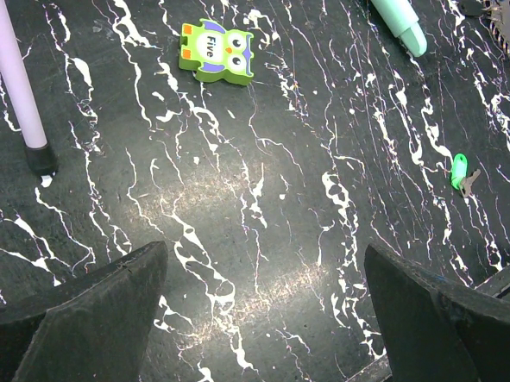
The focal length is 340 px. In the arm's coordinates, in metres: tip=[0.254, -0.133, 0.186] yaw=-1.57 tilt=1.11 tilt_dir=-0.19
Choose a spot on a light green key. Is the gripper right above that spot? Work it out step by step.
Light green key: pixel (457, 170)
Where the gripper would land: (199, 265)
Gap right in the image ~ 0.319 m
Gap up in the image ~ 0.125 m
Image right, in the arm's axes = (cos(yaw), sin(yaw)) = (cos(-1.57), sin(-1.57)) = (0.001, -1.000)
Image up, in the arm's axes = (-sin(yaw), cos(yaw)) = (1.000, 0.001)
Move = gap right * image right + gap up * image up = 0.319 * (0.001, -1.000) + 0.125 * (1.000, 0.001) = (0.125, -0.319) m
New position = tip + move = (0.254, -0.133) + (0.125, -0.319) = (0.379, -0.452) m
Distance to move = sqrt(0.125**2 + (-0.319)**2) = 0.343 m
Lined up (within 0.02 m)? 0.343 >= 0.02, so no
